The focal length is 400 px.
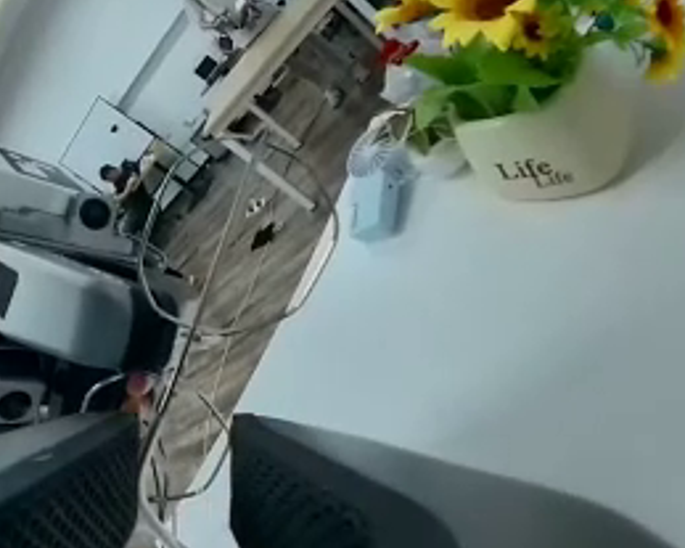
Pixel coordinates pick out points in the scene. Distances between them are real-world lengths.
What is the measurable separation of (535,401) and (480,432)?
3.8 centimetres

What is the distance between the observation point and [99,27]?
11.803ft

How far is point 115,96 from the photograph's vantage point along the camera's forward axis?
13.623ft

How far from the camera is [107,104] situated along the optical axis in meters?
4.166

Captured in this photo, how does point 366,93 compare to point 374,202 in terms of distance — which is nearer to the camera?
point 374,202

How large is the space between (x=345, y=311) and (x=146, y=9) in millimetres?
4985

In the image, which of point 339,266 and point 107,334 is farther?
point 339,266

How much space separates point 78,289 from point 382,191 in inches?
14.04

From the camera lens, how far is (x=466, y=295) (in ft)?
1.043

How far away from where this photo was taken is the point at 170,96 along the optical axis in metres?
4.343

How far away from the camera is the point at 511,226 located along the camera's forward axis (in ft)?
1.048

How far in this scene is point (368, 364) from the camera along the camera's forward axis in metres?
0.350

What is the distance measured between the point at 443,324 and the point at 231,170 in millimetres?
4301

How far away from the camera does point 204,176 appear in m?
4.915

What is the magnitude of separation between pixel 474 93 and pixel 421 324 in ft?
0.569

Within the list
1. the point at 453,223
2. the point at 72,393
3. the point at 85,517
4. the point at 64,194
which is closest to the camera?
the point at 85,517

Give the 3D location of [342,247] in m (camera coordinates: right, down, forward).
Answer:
(0.001, -0.030, 0.471)

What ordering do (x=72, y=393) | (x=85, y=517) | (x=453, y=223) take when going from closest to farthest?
(x=85, y=517), (x=72, y=393), (x=453, y=223)

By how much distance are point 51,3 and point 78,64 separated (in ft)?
2.825

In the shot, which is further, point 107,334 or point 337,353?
point 337,353

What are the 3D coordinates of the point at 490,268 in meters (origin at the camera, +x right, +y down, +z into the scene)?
(0.111, -0.003, 0.315)

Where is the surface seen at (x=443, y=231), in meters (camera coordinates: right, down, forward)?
(0.090, -0.036, 0.372)

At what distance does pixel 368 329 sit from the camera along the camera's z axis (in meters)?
0.373
